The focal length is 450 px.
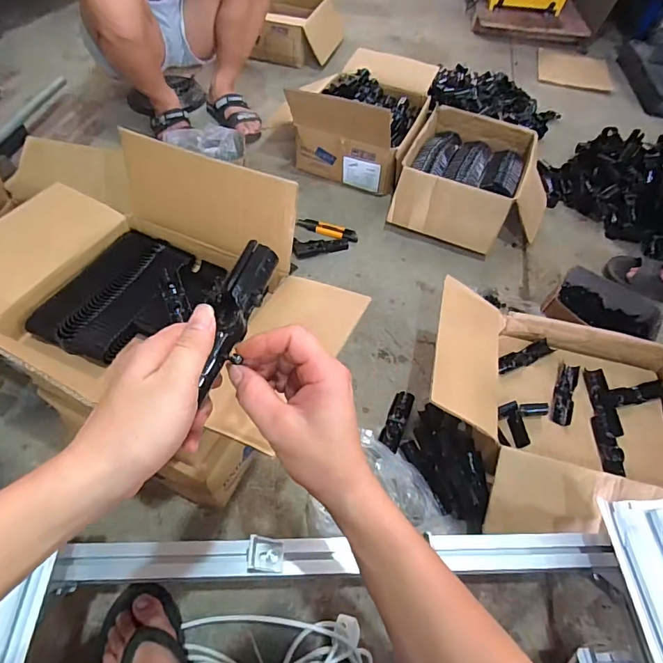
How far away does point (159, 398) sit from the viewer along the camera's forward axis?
0.829ft

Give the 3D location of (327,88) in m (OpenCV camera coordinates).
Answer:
(-0.011, -0.711, 1.313)

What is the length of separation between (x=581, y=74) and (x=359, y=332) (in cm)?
165.6

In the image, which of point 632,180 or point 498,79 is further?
point 498,79

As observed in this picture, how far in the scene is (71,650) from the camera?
60.9 centimetres

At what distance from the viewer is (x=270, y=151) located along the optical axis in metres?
1.327

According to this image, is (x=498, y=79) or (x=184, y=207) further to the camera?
(x=498, y=79)

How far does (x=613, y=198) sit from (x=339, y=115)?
0.795 metres

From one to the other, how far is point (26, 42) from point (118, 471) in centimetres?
219.5

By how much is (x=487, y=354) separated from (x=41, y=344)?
69.0 centimetres

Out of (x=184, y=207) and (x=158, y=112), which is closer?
(x=184, y=207)

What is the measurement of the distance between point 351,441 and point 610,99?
197.4 cm

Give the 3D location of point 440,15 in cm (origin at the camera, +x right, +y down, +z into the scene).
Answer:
(51.7, -149.8, 212.6)

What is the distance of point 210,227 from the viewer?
26.30 inches

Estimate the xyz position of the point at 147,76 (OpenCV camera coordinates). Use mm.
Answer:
(-471, -655, 1150)

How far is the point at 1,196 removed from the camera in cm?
91.0

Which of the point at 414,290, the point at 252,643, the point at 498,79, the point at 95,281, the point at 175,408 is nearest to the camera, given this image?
the point at 175,408

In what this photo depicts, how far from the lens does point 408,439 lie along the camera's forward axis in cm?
79.5

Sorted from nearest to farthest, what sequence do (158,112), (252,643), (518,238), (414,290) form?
(252,643) → (414,290) → (518,238) → (158,112)

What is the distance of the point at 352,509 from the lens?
30.0 centimetres

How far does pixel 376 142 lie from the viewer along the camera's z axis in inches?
43.74

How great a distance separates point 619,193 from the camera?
49.07 inches

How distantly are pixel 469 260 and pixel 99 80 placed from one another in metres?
1.329
